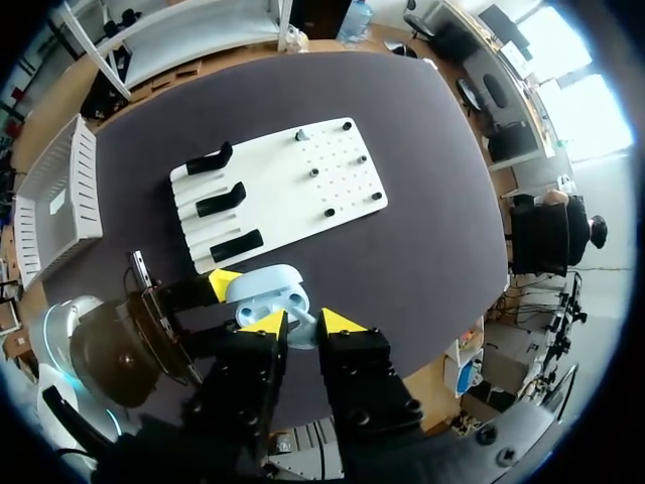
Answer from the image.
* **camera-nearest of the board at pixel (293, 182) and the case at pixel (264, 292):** The case
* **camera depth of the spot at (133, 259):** 12.3cm
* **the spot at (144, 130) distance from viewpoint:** 25.1cm
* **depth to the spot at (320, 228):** 29.3cm
